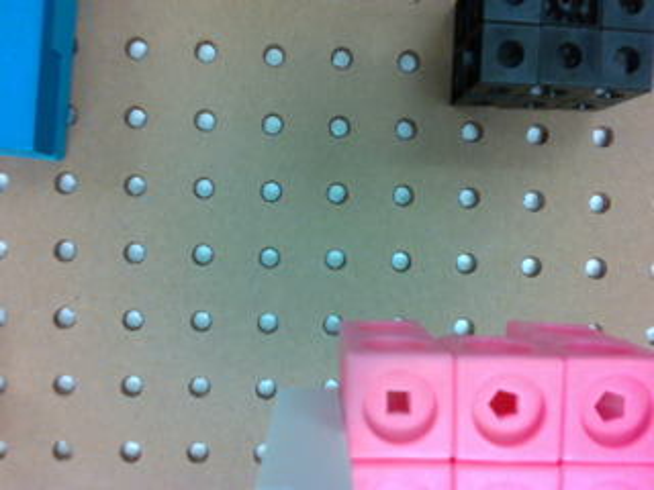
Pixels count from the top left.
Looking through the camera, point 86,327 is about 0.24 metres away.
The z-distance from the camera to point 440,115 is 0.24 metres.
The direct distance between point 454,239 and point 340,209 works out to 0.05 metres.
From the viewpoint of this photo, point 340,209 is 0.24 metres away.
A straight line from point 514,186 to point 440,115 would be 0.04 metres long.
